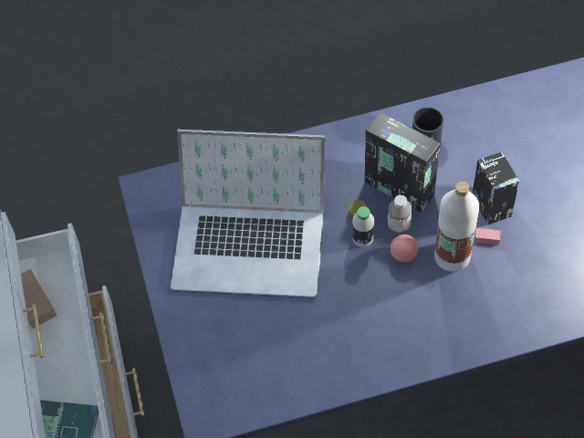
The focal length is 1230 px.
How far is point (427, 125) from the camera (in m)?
3.195
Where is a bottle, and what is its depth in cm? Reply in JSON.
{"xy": [456, 228], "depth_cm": 282.9}
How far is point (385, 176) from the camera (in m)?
3.060
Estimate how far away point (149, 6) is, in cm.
452.4
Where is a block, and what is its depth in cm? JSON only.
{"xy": [487, 236], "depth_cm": 302.2}
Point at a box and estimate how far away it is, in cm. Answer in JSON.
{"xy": [401, 161], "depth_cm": 296.1}
